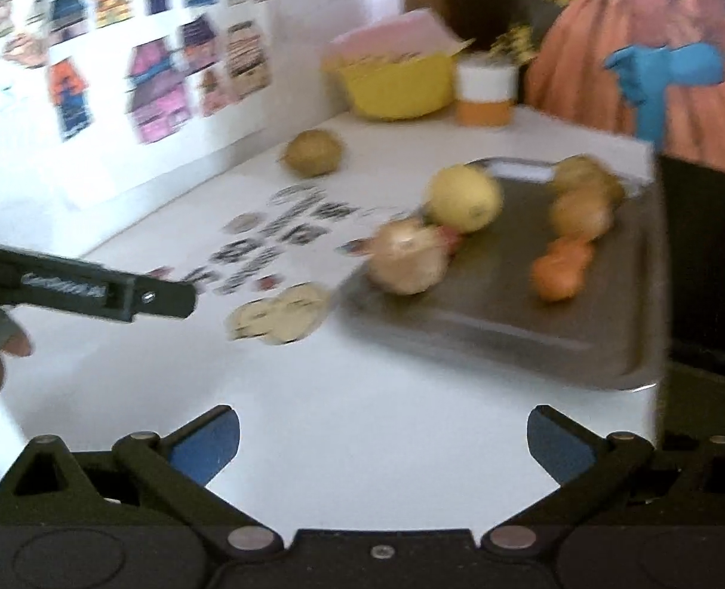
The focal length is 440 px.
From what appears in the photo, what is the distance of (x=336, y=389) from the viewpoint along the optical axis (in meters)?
0.244

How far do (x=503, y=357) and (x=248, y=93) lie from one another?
472 millimetres

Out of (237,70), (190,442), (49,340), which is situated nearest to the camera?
(190,442)

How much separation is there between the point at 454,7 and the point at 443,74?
22.3 centimetres

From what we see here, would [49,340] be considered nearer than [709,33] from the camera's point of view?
Yes

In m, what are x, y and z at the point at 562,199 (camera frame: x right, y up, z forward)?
(0.159, 0.076, 0.326)

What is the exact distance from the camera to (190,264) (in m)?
0.367

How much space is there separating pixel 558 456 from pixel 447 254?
0.783 feet

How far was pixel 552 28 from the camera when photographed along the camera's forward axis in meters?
0.723

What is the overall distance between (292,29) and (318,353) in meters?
0.518

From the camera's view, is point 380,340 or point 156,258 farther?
point 156,258

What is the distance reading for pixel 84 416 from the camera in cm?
23.8

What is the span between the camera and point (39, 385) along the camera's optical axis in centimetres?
26.1

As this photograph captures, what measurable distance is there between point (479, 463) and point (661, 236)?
24.6 cm

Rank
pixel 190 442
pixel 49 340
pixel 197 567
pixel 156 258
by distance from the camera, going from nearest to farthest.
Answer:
pixel 197 567, pixel 190 442, pixel 49 340, pixel 156 258

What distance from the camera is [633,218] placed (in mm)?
349

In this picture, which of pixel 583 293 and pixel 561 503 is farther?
pixel 583 293

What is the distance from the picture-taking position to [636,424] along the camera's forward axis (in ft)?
0.647

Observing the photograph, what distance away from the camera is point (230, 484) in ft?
0.655

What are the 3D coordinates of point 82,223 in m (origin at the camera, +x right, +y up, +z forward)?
(-0.291, 0.074, 0.394)

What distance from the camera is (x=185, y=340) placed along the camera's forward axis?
0.947ft

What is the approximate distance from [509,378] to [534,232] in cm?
16.7

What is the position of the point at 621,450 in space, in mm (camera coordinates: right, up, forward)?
(52, -32, 75)
